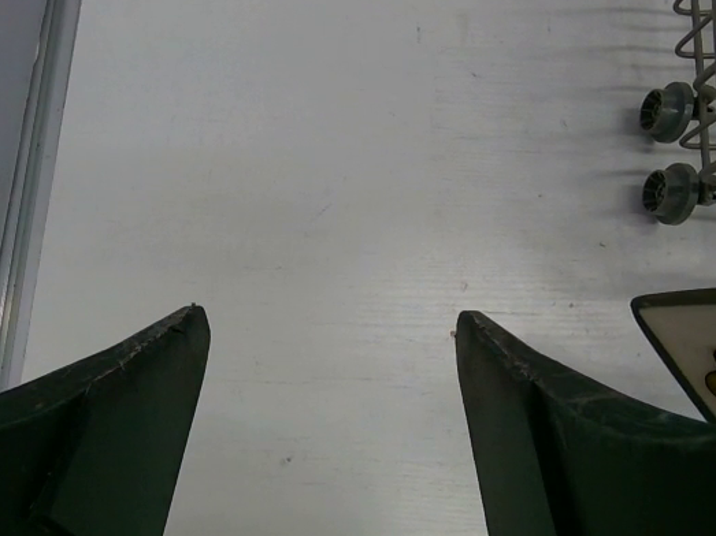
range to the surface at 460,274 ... 12.7 in
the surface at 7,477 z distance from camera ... 2.6 in
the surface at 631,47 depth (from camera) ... 14.0 in
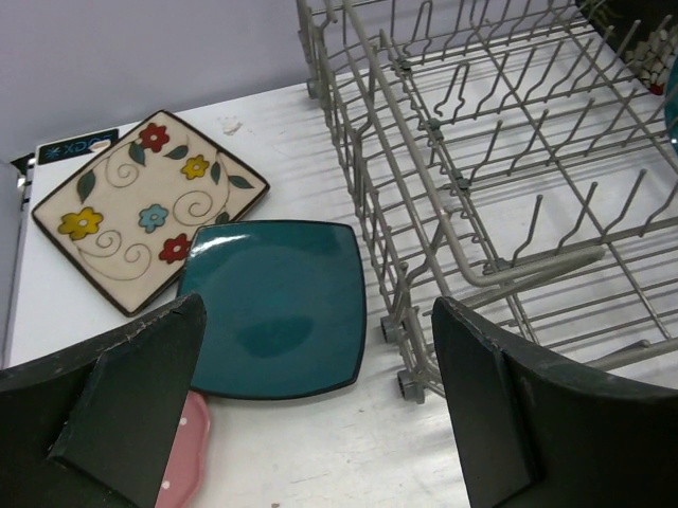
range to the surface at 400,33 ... 21.0 in
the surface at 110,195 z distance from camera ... 19.7 in
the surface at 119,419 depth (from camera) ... 3.6 in
